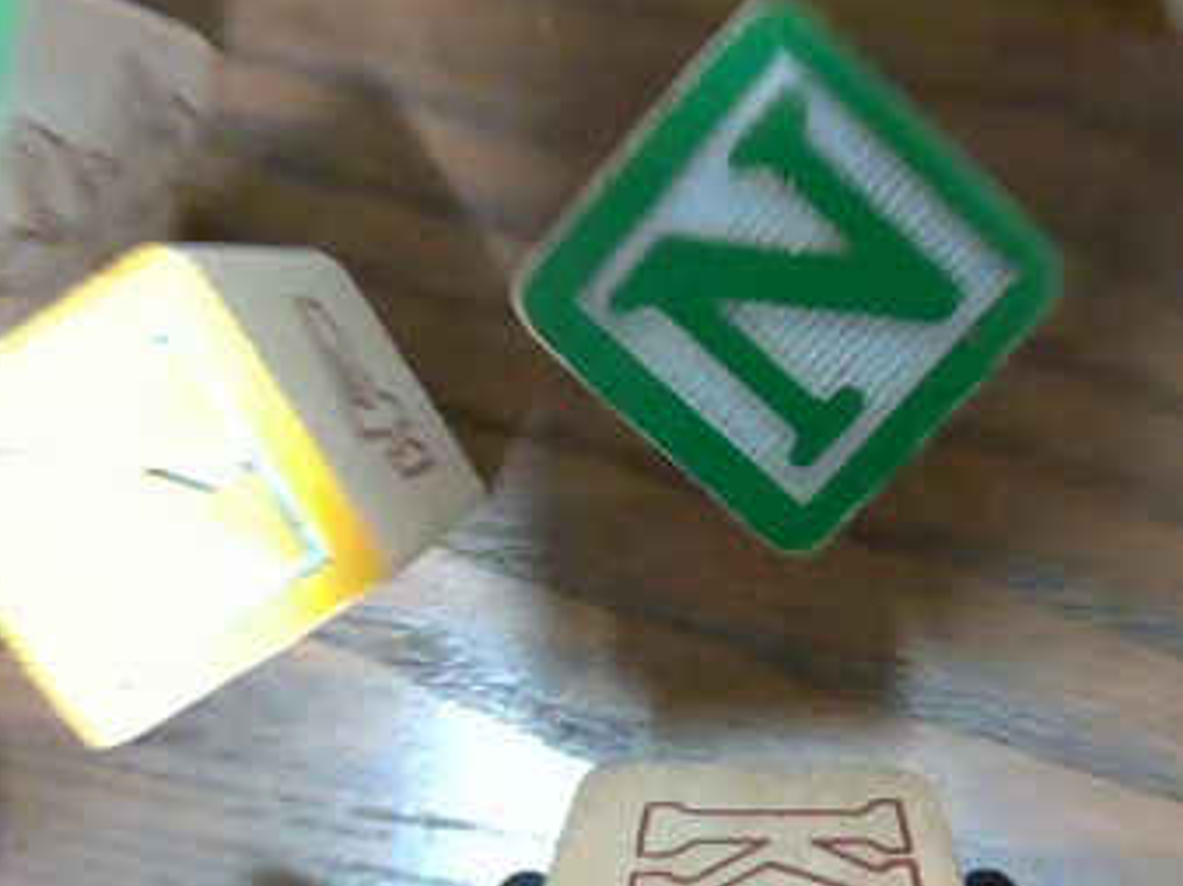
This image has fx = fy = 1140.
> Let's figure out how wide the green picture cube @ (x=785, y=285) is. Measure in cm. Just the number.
3.0
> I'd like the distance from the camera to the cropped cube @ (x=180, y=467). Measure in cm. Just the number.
8.6
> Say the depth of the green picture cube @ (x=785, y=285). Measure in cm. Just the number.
8.1
